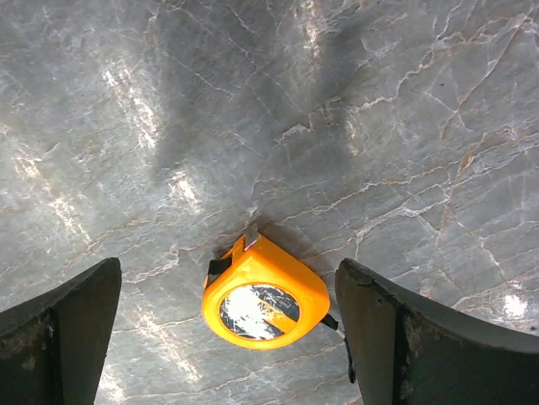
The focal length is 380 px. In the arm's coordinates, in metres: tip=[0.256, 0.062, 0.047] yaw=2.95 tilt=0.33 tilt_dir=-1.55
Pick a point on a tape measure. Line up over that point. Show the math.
Tape measure: at (265, 299)
Where the gripper would land: (232, 215)
Offset right in the image ~ 0.017 m
Offset up in the image ~ -0.035 m
Image right, in the arm's axes = (cos(yaw), sin(yaw)) = (cos(2.95), sin(2.95)) = (-0.982, 0.190)
Image up, in the arm's axes = (-sin(yaw), cos(yaw)) = (-0.190, -0.982)
Move = offset right * image right + offset up * image up = 0.017 * (-0.982, 0.190) + (-0.035) * (-0.190, -0.982) = (-0.010, 0.038) m
Target = tip + move = (0.256, 0.062) + (-0.010, 0.038) = (0.246, 0.100) m
Length of the move = sqrt((-0.010)**2 + 0.038**2) = 0.039 m
Lined up to begin with (within 0.02 m)? 0.039 >= 0.02, so no
